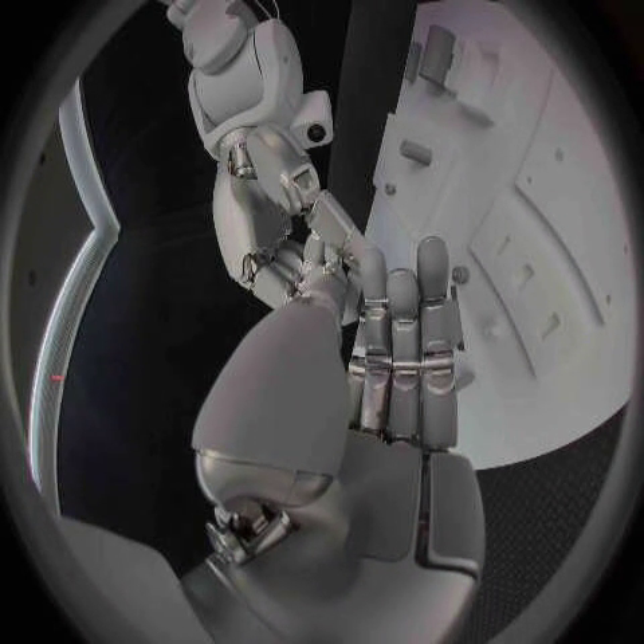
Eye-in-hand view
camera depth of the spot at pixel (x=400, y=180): 218 mm
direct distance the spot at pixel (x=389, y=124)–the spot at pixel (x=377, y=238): 171 mm
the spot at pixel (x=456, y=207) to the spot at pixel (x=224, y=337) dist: 818 mm
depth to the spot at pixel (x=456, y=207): 148 mm
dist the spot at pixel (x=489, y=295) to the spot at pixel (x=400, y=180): 172 mm
